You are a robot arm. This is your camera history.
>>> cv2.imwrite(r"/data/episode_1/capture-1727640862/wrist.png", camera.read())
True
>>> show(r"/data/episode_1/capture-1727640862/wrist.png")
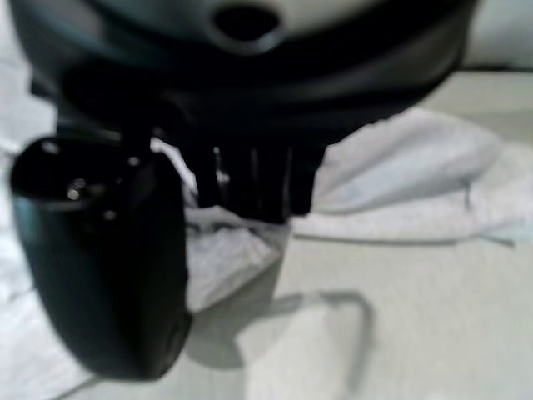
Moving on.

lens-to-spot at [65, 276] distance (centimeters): 5.1
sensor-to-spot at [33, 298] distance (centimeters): 11.2
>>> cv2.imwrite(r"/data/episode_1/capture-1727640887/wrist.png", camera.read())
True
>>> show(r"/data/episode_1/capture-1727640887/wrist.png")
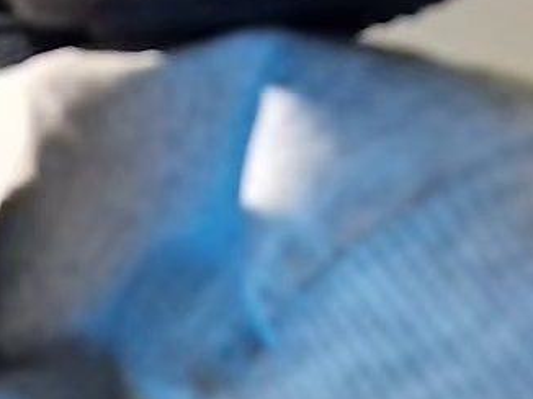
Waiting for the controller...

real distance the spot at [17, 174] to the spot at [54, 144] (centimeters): 0.8
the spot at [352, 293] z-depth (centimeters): 6.4
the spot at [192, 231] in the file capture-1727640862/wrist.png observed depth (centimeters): 12.3
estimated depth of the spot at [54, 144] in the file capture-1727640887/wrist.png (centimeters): 7.0
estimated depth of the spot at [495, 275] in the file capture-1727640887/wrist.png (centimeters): 6.4
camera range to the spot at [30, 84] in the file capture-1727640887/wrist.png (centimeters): 7.3
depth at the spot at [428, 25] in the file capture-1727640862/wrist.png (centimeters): 4.9
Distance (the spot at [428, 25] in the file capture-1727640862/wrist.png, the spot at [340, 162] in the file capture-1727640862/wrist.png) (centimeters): 10.2
